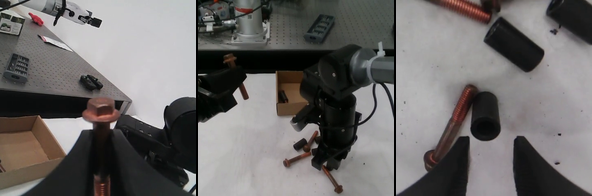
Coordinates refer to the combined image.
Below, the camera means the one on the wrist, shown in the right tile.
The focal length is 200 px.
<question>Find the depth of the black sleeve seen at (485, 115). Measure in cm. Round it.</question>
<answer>Approx. 12 cm</answer>
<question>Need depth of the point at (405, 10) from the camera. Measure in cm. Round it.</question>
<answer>Approx. 11 cm</answer>
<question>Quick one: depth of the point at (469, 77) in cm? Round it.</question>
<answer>Approx. 14 cm</answer>
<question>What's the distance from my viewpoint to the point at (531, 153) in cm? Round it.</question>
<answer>Approx. 9 cm</answer>
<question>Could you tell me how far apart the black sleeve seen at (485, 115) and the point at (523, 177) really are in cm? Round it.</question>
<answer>Approx. 4 cm</answer>
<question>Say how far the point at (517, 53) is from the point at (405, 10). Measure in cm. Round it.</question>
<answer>Approx. 7 cm</answer>
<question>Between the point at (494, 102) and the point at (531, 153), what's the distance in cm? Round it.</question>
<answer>Approx. 5 cm</answer>
